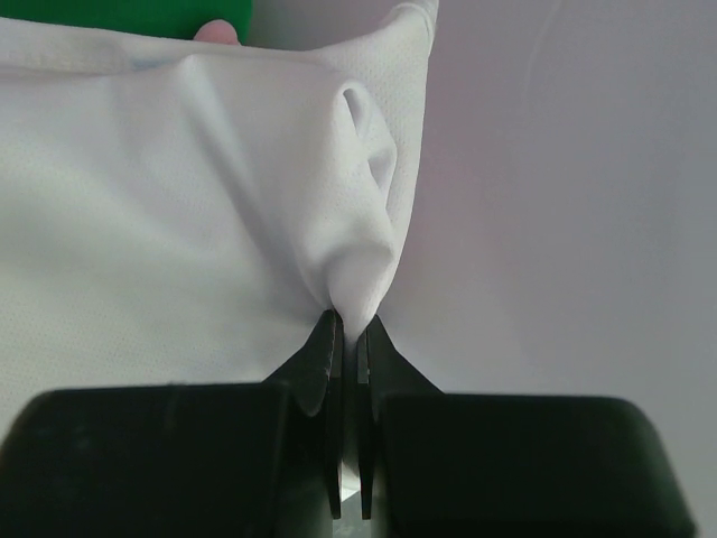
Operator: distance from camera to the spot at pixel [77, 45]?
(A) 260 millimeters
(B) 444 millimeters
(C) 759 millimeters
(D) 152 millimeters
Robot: D
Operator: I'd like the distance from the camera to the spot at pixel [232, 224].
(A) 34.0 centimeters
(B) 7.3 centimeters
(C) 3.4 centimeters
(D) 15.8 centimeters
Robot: D
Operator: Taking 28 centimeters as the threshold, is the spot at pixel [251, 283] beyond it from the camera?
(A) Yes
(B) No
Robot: B
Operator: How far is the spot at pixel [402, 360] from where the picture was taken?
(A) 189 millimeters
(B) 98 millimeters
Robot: B
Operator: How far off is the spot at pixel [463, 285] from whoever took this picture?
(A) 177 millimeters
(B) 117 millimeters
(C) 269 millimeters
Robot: C
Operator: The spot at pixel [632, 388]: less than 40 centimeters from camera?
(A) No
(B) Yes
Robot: B
